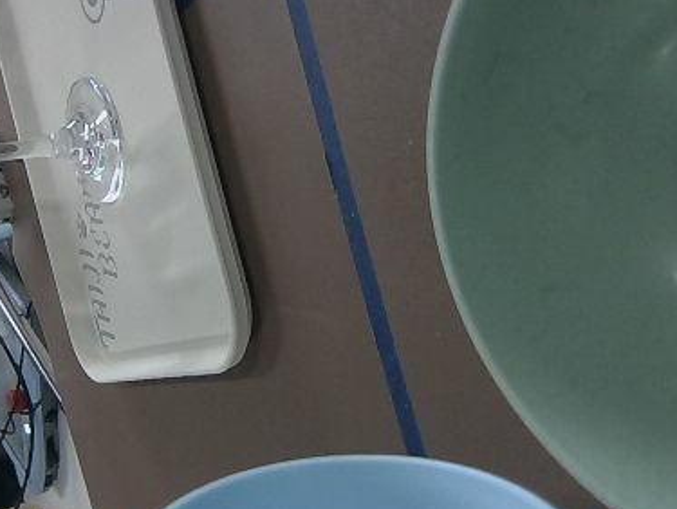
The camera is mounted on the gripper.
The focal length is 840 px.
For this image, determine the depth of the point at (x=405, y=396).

0.298 metres

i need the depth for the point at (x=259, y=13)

0.318 metres

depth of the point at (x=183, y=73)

0.357 metres

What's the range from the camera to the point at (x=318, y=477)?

0.199 metres

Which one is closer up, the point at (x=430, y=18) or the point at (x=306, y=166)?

The point at (x=430, y=18)

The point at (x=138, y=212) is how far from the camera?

0.440 metres

